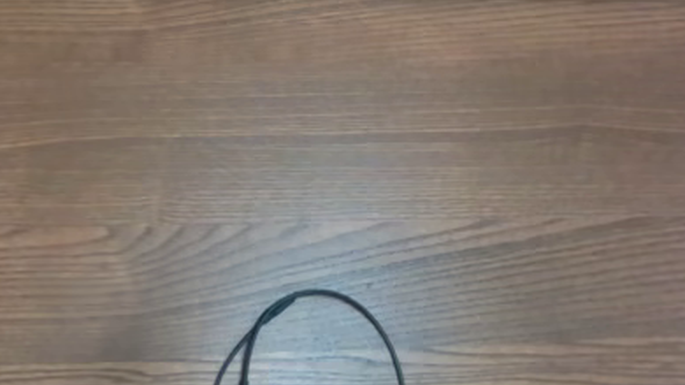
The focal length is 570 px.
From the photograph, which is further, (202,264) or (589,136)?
(589,136)

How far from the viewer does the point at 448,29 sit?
0.656 m

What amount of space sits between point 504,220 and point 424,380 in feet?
0.589

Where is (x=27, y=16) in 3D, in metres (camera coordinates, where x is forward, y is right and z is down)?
(0.555, -0.323, -0.182)

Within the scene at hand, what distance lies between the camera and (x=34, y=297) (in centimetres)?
46.8

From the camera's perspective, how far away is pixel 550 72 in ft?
2.179

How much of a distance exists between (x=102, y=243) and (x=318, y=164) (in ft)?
0.723

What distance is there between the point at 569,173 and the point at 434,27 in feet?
0.686

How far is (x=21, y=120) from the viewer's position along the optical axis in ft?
1.701

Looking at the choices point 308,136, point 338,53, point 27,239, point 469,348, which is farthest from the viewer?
point 338,53

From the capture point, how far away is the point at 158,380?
470 millimetres

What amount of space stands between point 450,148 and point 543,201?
10.6cm

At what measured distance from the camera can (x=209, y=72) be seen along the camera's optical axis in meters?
0.578

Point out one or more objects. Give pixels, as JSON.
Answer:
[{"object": "cable", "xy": [387, 338]}]

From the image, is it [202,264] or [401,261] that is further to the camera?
[401,261]

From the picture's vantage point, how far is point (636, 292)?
597 mm

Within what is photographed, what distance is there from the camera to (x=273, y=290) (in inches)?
20.41

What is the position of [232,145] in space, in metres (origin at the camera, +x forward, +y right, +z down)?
(0.557, -0.109, -0.046)
